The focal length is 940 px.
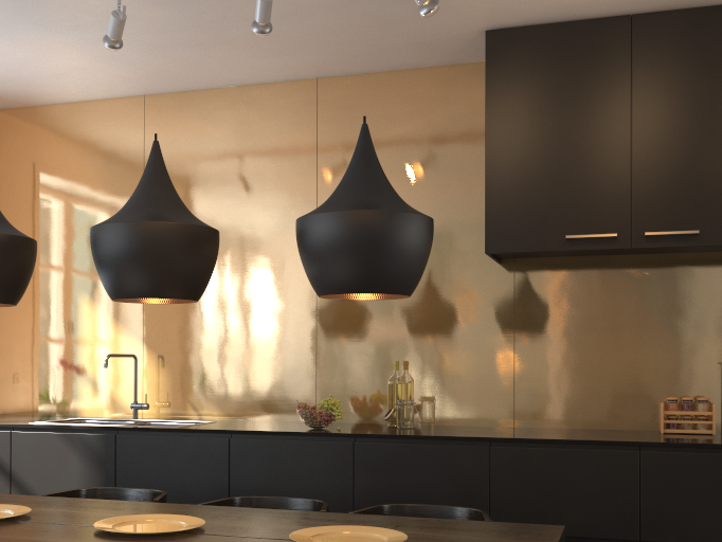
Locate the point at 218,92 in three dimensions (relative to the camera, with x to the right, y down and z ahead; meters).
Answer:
(-0.82, -1.02, 5.44)

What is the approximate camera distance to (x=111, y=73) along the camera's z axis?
5.16 metres

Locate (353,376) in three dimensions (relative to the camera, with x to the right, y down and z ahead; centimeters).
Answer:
(-4, 57, 506)

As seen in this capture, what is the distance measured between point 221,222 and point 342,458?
1.71 m

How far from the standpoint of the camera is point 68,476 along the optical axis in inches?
185

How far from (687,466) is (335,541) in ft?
6.05

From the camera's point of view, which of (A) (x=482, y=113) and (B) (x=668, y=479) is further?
(A) (x=482, y=113)

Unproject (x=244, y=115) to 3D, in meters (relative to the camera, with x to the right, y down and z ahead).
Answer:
(-0.66, -0.87, 5.38)

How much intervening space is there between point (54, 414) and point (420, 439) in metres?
2.50

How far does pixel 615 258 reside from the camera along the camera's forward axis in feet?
15.6

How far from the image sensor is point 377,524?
3.05m

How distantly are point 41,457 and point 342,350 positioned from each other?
66.4 inches

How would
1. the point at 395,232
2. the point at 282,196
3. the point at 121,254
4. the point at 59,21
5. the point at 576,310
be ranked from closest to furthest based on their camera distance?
1. the point at 395,232
2. the point at 121,254
3. the point at 59,21
4. the point at 576,310
5. the point at 282,196

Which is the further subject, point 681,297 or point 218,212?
point 218,212

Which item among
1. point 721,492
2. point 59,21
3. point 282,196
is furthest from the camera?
point 282,196

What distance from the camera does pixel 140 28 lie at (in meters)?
4.48

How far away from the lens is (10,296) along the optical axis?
10.3 feet

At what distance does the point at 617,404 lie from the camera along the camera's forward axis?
4.67 metres

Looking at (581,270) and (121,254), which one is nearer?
(121,254)

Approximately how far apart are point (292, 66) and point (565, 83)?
57.8 inches

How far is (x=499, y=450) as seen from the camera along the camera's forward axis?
4.11 meters

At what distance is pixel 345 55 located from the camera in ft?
16.1

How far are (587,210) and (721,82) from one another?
2.53ft
